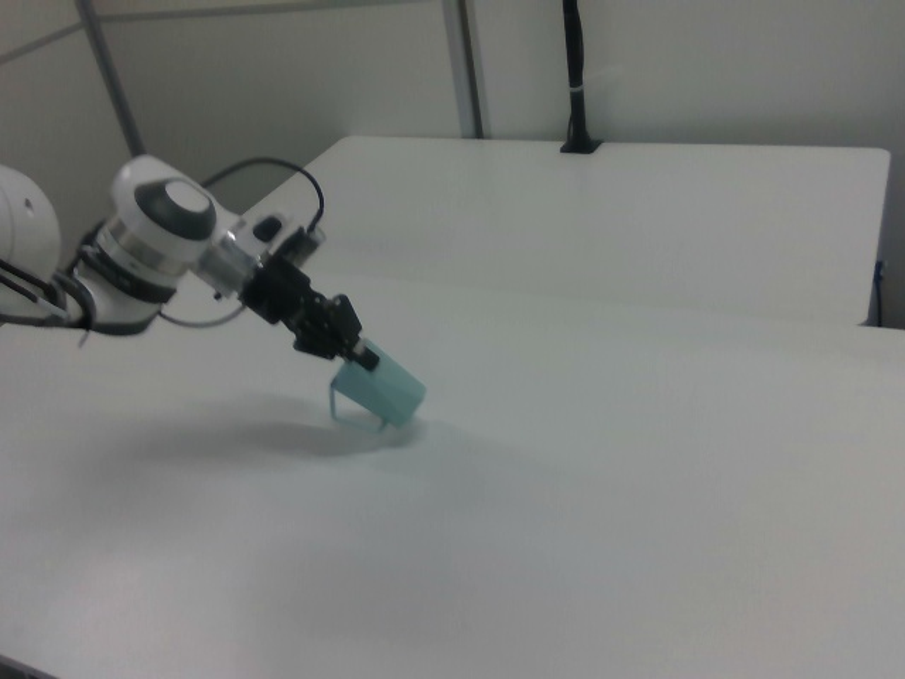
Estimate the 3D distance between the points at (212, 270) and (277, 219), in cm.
9.5
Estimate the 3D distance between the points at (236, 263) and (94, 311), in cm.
16.8
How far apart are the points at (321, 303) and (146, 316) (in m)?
0.195
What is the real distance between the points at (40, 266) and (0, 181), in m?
0.077
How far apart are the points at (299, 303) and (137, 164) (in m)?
0.235
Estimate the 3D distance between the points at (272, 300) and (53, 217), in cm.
31.9
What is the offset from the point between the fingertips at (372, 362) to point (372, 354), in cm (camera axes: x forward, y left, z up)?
-1.3, -0.1, 1.1
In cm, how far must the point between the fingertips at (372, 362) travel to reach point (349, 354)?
3.0
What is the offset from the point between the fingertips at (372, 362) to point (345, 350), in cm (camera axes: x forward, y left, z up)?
-0.8, 3.2, 1.6
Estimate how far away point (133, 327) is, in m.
0.931
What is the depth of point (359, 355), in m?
1.050
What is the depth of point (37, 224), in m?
0.688
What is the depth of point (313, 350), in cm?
107.5
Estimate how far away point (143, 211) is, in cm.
87.4
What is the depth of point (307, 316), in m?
1.021
